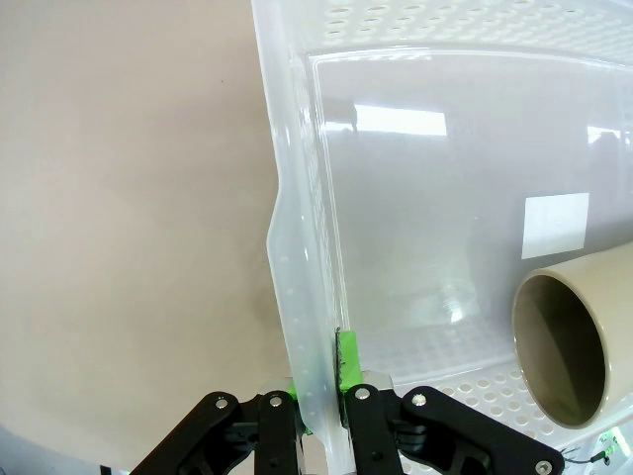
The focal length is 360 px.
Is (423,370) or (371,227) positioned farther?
(423,370)

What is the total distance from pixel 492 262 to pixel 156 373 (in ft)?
0.766

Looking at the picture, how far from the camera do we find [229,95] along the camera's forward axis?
0.553 ft

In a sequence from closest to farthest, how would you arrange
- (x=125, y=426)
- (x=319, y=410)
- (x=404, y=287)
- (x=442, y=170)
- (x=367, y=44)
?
(x=319, y=410) < (x=367, y=44) < (x=442, y=170) < (x=404, y=287) < (x=125, y=426)

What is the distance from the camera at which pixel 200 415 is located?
8.8 centimetres

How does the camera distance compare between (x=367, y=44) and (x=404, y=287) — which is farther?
(x=404, y=287)

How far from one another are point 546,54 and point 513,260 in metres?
0.120

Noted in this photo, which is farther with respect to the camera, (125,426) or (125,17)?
(125,426)

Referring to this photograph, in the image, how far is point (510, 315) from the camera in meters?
0.196

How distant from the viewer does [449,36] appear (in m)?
0.135

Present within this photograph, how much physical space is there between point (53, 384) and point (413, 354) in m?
0.307

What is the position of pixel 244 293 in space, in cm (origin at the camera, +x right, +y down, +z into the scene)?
(-4.1, 3.0, 20.3)

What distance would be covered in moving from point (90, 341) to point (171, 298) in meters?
0.091

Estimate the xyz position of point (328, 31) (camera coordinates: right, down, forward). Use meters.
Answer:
(0.005, -0.084, 0.126)

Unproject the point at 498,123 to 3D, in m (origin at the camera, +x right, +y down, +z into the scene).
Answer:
(0.095, -0.061, 0.162)

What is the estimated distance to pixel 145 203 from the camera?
0.617ft

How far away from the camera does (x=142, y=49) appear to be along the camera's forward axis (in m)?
0.160

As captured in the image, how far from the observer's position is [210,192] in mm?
185

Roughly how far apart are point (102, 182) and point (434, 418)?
206mm

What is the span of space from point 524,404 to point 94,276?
28.3cm

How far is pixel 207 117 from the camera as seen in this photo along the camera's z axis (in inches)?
6.79

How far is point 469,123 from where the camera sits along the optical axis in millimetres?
163

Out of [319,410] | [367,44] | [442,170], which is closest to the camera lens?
[319,410]
